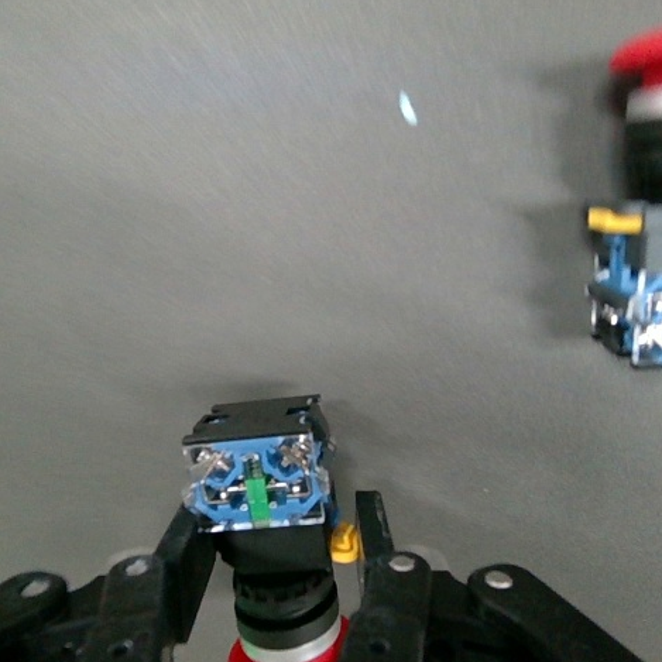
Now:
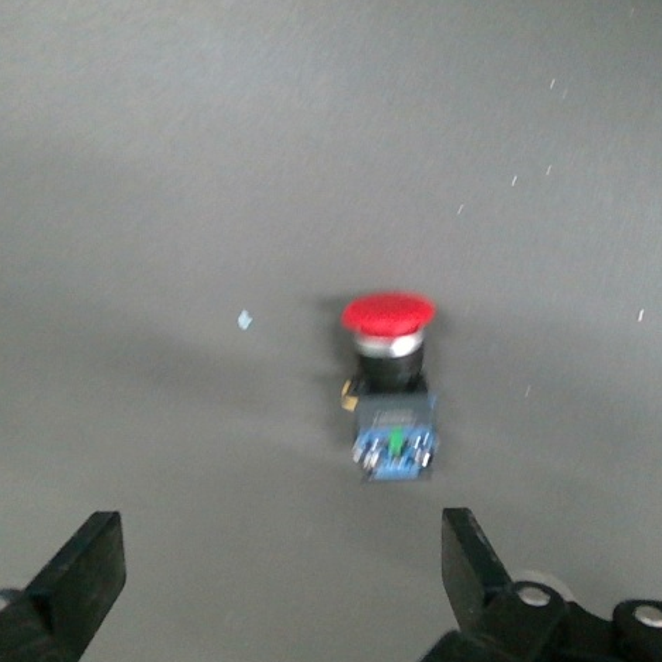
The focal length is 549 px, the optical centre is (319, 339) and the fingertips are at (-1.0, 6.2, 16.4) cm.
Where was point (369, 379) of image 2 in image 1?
[644, 188]
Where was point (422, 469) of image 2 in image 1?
out of view
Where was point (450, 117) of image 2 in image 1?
out of view
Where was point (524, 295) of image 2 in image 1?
out of view
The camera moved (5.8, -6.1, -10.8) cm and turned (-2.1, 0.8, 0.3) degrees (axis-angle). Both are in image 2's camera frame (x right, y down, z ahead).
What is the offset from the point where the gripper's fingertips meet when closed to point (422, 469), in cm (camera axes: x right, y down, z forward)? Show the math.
In image 1: out of view, so can't triangulate
Depth ≈ 24.4 cm
Right of the camera = (x - centre x) × depth / focal length = (422 - 319) × 24.4 / 549 = 4.6 cm
Down from the camera = (y - centre y) × depth / focal length = (469 - 339) × 24.4 / 549 = 5.8 cm
From the fingertips = (right, down, depth) - fingertips = (4.6, 5.8, 24.4) - (-1.0, 6.2, 16.4) = (5.6, -0.4, 8.0) cm
Would the fingertips close on that exact spot? no
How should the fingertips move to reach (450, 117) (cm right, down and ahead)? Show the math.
In image 1: out of view, so can't triangulate
Depth ≈ 22.7 cm
Right of the camera = (x - centre x) × depth / focal length = (450 - 319) × 22.7 / 549 = 5.4 cm
Down from the camera = (y - centre y) × depth / focal length = (117 - 339) × 22.7 / 549 = -9.2 cm
From the fingertips = (right, down, depth) - fingertips = (5.4, -9.2, 22.7) - (-1.0, 6.2, 16.4) = (6.4, -15.4, 6.3) cm
Would the fingertips close on that exact spot? no
